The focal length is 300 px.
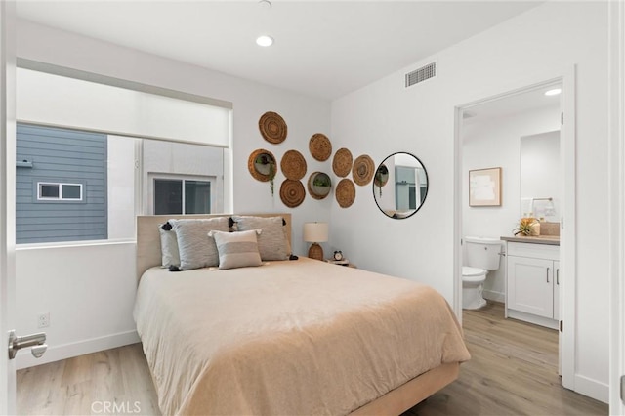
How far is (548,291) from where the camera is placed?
10.4 feet

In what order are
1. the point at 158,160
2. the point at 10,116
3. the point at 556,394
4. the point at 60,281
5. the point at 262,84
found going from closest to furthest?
the point at 10,116 < the point at 556,394 < the point at 60,281 < the point at 158,160 < the point at 262,84

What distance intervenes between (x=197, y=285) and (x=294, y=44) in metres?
2.24

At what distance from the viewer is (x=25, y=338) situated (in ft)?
2.12

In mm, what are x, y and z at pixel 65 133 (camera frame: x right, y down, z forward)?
(-2145, -650, 2641)

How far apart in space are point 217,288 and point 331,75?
104 inches

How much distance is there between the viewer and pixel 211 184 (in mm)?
3412

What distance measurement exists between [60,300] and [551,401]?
3.71 metres

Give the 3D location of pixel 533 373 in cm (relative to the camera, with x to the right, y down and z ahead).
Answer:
(165, 124, 227)

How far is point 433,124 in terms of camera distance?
3010 millimetres

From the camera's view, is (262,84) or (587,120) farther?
(262,84)

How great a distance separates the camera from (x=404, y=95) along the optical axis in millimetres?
3285

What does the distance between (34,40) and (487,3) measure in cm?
353

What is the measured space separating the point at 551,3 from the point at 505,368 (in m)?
2.73

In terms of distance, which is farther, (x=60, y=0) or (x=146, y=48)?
(x=146, y=48)

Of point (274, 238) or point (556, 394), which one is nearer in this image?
point (556, 394)

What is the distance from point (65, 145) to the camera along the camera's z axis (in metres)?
2.64

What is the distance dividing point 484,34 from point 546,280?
2525mm

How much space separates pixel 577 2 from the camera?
2.07 metres

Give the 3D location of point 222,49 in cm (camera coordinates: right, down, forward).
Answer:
(-85, -149, 286)

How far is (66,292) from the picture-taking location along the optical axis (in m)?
2.56

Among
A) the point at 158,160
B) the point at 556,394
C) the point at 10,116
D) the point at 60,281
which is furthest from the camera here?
the point at 158,160

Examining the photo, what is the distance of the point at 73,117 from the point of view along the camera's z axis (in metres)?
2.65
